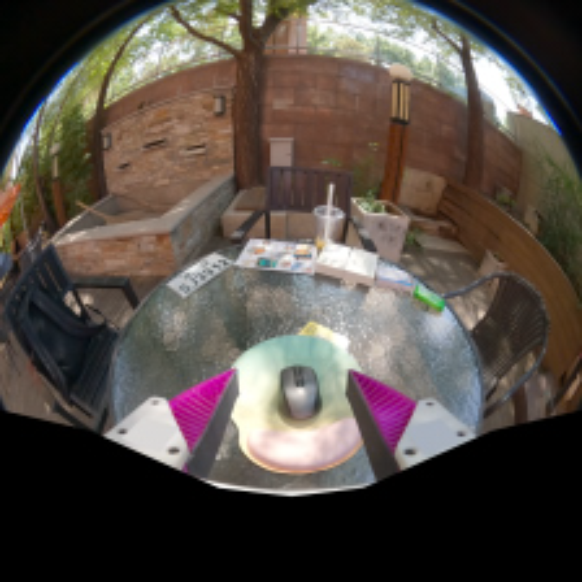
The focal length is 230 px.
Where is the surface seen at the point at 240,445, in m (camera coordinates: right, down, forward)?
(-0.072, 0.219, 0.259)

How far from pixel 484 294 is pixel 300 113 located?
128.80 inches

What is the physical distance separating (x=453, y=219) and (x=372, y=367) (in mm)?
3536

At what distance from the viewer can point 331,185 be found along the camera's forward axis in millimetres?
590

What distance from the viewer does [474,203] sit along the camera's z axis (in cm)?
215.5

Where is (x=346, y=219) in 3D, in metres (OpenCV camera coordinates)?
(0.314, -0.401, 1.222)

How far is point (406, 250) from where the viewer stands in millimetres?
2279

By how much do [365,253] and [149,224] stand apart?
5.640 ft

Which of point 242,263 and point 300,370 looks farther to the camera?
point 242,263

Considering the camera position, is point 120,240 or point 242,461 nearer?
point 242,461

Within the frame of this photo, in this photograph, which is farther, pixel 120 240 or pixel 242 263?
pixel 120 240

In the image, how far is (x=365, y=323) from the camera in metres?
0.451

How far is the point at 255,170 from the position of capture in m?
2.937

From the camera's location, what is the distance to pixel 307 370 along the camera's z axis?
332mm

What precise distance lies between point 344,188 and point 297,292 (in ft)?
2.930

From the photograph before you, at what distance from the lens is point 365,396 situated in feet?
0.367

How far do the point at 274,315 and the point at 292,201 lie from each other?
0.983m

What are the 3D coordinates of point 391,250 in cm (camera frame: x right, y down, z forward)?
(87.0, -34.6, 183.7)

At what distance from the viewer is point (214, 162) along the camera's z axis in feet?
9.050

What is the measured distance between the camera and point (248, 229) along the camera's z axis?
96.0cm

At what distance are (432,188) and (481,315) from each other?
2.394 metres

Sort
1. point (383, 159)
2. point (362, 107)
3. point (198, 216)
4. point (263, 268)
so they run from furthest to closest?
1. point (383, 159)
2. point (362, 107)
3. point (198, 216)
4. point (263, 268)

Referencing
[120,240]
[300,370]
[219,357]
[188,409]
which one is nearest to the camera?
[188,409]
